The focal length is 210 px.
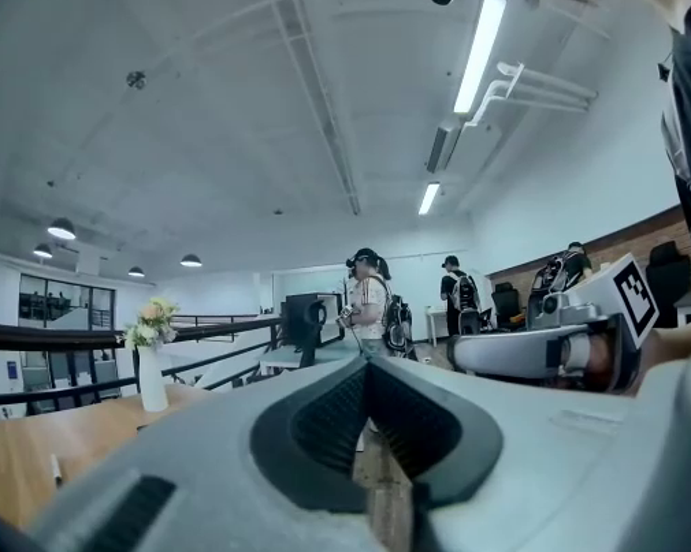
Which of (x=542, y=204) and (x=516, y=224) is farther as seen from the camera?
(x=516, y=224)

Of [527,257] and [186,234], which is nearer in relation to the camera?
[527,257]

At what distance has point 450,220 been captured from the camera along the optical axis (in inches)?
187.91

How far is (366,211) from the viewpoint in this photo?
5219 millimetres

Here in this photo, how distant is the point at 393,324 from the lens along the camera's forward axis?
1486 millimetres

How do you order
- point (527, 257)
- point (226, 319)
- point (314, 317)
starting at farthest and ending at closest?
1. point (226, 319)
2. point (527, 257)
3. point (314, 317)

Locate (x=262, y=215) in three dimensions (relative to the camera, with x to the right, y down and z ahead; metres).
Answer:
(-2.131, -1.512, 4.950)

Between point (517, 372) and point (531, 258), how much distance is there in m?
4.062

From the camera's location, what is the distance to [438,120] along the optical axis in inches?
87.55

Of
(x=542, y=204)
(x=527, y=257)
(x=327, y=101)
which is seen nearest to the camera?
(x=327, y=101)

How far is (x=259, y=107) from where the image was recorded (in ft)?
6.764

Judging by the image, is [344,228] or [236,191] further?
[344,228]

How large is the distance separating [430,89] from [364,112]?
0.871 m

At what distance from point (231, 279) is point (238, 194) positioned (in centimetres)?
244.1

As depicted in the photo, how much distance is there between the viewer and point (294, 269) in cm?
525.9

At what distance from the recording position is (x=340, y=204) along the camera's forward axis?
4775 mm

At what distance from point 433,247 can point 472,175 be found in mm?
2222

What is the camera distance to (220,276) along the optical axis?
539.3 centimetres

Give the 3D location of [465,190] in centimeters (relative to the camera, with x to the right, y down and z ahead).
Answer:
(244.1, -172.9, 358.5)

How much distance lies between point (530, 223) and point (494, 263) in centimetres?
140.4

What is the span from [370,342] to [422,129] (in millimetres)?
2898

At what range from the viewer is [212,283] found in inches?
212.47

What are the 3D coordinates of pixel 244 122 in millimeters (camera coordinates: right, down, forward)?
(-1429, -2057, 2260)
